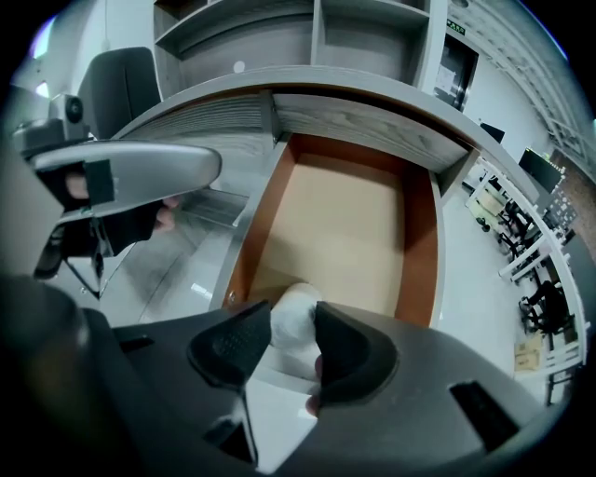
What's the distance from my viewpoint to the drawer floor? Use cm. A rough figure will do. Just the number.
17
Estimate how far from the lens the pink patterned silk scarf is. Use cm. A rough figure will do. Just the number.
No pink patterned silk scarf in this image.
